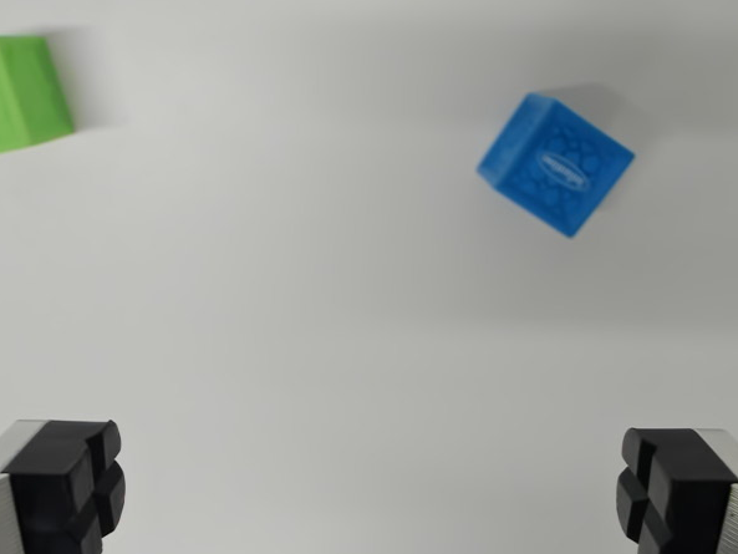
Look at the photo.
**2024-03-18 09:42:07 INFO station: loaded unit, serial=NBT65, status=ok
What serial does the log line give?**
The serial in the log line is NBT65.

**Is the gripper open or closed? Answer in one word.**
Open

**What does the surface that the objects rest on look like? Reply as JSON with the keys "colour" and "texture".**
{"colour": "light grey", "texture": "smooth"}

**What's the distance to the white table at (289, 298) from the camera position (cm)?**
40.3

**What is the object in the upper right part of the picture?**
It is a blue cube with a raised pattern and an oval logo on one face.

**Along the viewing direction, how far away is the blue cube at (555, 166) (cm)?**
32.9

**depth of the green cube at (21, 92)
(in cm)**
32.3

